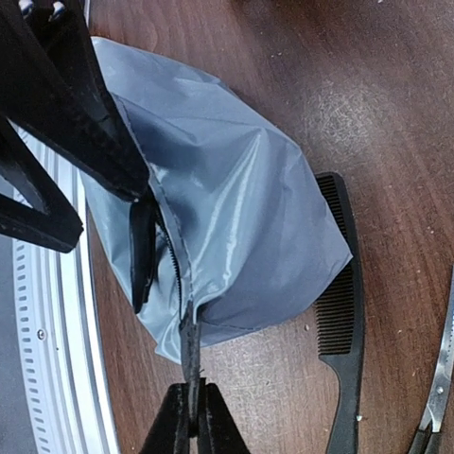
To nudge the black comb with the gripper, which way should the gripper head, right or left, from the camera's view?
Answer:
right
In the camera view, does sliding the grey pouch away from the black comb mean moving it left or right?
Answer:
left
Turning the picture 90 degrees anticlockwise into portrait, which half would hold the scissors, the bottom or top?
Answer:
top
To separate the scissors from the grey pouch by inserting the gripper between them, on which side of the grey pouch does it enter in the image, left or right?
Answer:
right
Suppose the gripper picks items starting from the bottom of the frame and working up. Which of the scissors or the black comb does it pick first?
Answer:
the scissors
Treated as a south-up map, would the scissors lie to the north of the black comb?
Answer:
yes
